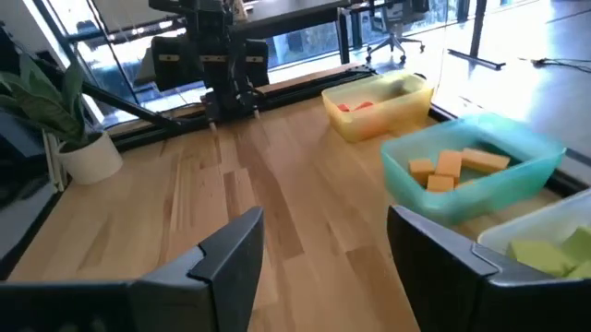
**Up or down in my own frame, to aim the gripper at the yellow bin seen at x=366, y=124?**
down

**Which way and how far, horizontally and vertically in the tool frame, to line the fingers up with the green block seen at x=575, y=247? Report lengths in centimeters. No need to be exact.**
26 cm to the right / 12 cm down

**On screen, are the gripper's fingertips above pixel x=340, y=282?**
yes

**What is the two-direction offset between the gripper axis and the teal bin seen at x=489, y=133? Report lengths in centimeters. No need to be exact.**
27 cm to the right / 5 cm down

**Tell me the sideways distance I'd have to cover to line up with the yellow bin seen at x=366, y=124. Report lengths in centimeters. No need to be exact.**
10 cm to the right

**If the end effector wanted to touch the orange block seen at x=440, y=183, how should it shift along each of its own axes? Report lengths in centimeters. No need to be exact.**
17 cm to the right / 10 cm down / 26 cm forward

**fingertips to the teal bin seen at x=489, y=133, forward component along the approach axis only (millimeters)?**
341 mm

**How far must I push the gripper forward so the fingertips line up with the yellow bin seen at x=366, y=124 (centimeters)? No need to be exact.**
43 cm

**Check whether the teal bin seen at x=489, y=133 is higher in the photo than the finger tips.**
yes

